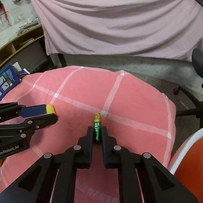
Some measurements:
Along the depth axis, the spot at pixel (127, 43) lies beyond the spot at pixel (105, 70) by 49 centimetres.
Relative to the camera, the green battery seen at (97, 127) sits at a depth of 12 centimetres.
The spot at pixel (46, 131) has a depth from the camera of 12 centimetres.
Comparing how far the spot at pixel (66, 107) and the spot at pixel (69, 69) are from the camera, the farther is the spot at pixel (69, 69).
